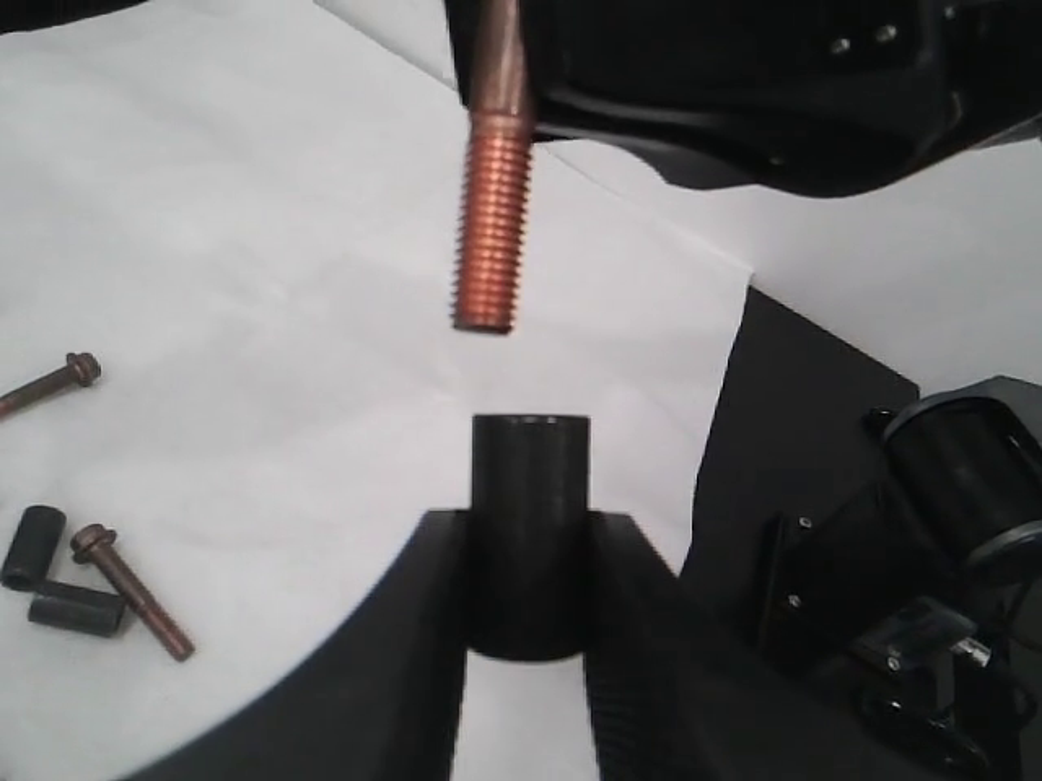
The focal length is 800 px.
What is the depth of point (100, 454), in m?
0.40
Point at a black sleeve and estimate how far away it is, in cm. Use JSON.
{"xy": [529, 539], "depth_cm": 11.0}
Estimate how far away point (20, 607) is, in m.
0.34
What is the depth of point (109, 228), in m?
0.50
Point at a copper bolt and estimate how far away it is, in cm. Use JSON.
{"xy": [490, 228], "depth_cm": 11.7}
